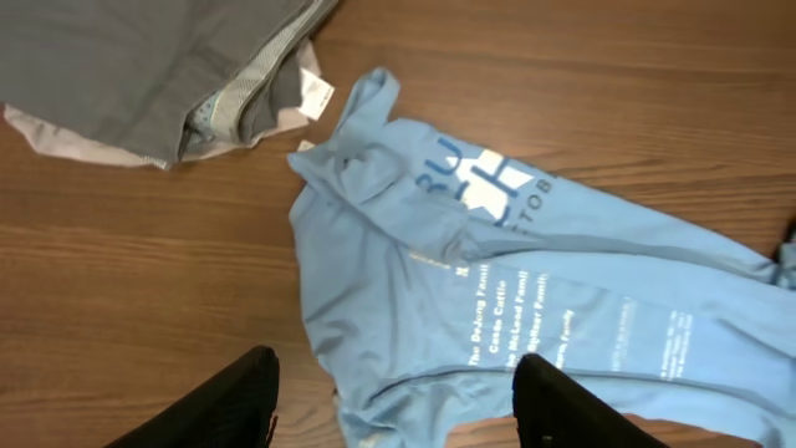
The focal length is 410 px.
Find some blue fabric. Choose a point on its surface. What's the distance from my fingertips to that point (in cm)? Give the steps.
Where the fingertips would meet: pixel (395, 367), depth ≈ 9.5 cm
Blue fabric: pixel (476, 263), depth ≈ 41.4 cm
Forward = object depth - fingertip depth = 41.4 - 9.5 = 31.9 cm
Right of the fingertips ≈ 8.0 cm
Down from the fingertips ≈ 0.5 cm
Distance = √(forward² + right² + down²) = √(31.9² + 8.0² + 0.5²) = 32.9 cm
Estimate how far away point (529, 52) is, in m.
0.411
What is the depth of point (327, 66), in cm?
40.3
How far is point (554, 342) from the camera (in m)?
0.422
